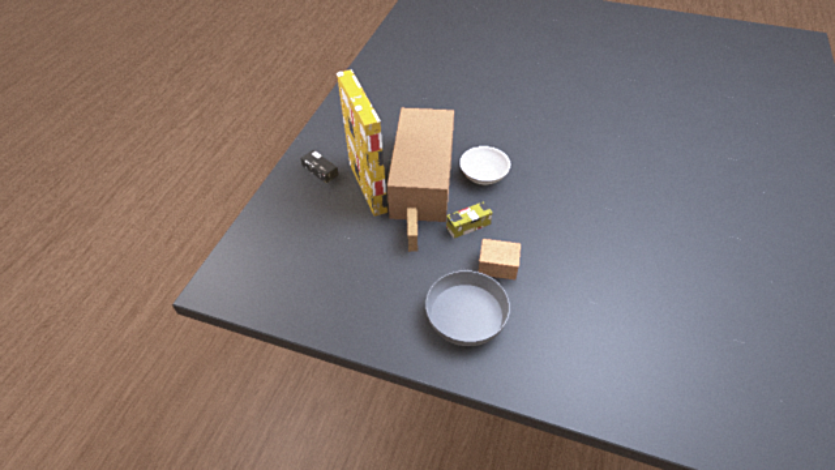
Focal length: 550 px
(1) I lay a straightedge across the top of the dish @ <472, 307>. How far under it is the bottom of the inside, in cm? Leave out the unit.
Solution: 3
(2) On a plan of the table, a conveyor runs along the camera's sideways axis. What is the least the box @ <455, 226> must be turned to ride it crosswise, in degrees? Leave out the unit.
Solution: 65
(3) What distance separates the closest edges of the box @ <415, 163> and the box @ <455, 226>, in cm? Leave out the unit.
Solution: 1
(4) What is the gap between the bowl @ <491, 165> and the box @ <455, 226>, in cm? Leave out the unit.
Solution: 5
